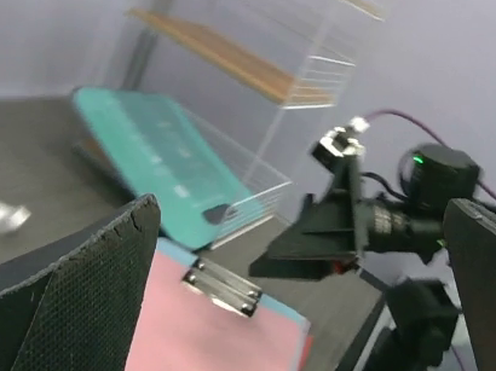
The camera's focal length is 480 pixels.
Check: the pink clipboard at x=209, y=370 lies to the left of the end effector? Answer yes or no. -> yes
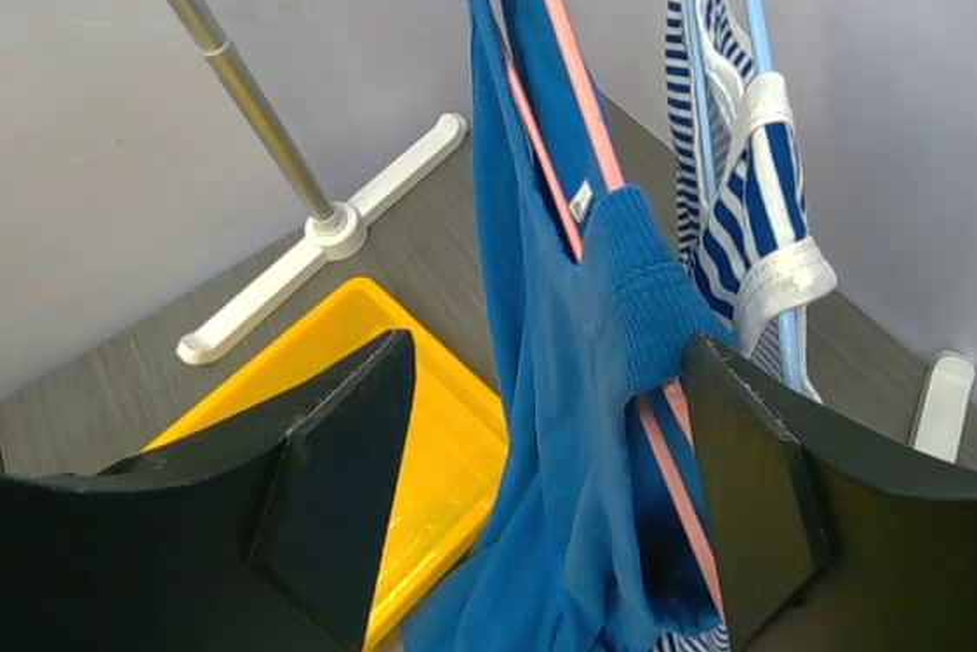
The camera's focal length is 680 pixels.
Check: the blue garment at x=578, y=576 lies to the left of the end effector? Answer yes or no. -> no
